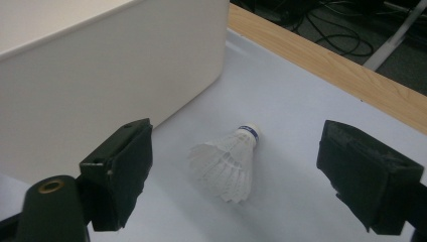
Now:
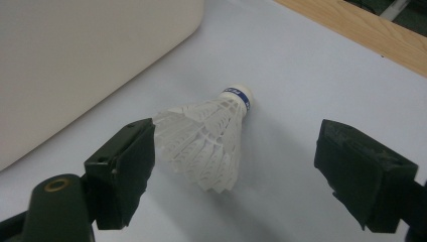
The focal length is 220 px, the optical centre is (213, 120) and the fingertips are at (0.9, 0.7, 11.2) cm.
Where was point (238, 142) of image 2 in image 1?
[250, 166]
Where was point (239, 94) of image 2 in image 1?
[250, 130]
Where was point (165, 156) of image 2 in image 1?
[196, 175]
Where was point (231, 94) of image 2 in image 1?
[244, 130]
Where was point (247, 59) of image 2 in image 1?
[256, 103]
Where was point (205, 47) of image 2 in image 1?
[224, 94]
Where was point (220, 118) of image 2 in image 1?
[237, 148]
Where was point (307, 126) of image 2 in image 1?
[305, 156]
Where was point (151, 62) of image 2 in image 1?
[182, 106]
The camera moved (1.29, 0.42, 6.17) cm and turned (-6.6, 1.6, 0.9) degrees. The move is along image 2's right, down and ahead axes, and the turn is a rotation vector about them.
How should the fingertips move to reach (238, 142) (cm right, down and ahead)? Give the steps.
Match in image 1: (250, 166)
Lens distortion: small
Corrected for the turn = (250, 166) rotated by (6.6, -1.6, -0.9) degrees = (244, 139)
Shift in x = 244 - 238 = 6 px, too small to triangulate
Depth by eye ≈ 15.8 cm
Right of the camera = (x - centre x) × depth / focal length = (238 - 213) × 15.8 / 220 = 1.8 cm
Down from the camera = (y - centre y) × depth / focal length = (142 - 120) × 15.8 / 220 = 1.6 cm
From the fingertips = (right, down, depth) - fingertips = (1.8, 1.6, 15.8) - (0.9, 0.7, 11.2) = (0.9, 0.9, 4.6) cm
Between the fingers? no
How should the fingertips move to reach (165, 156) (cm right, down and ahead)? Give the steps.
Match in image 1: (196, 175)
Lens distortion: small
Corrected for the turn = (196, 175) rotated by (6.6, -1.6, -0.9) degrees = (191, 149)
Shift in x = 191 - 165 = 26 px
Pixels from centre = 191 - 213 = -22 px
Depth = (focal length × move right - pixels from centre × move ahead) / shift = (220 × 1.29 - (-22) × 6.17) / 26 = (283.8 - (-135.74)) / 26 = 419.54 / 26 = 16.1 cm
Right of the camera = (x - centre x) × depth / focal length = (165 - 213) × 16.1 / 220 = -3.5 cm
Down from the camera = (y - centre y) × depth / focal length = (156 - 120) × 16.1 / 220 = 2.6 cm
From the fingertips = (right, down, depth) - fingertips = (-3.5, 2.6, 16.1) - (0.9, 0.7, 11.2) = (-4.4, 1.9, 4.9) cm
Between the fingers? no
